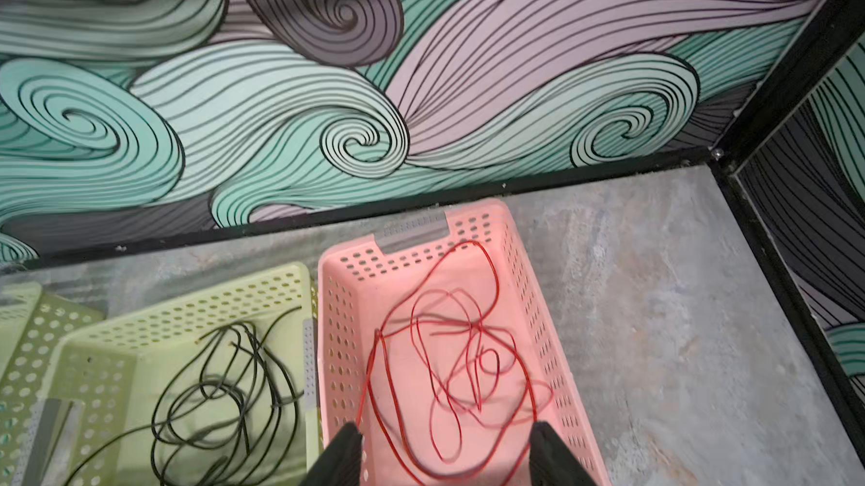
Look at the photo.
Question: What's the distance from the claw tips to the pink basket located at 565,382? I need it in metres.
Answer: 0.215 metres

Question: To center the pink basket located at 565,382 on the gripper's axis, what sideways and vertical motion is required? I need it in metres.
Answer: right: 0.105 metres, down: 0.124 metres

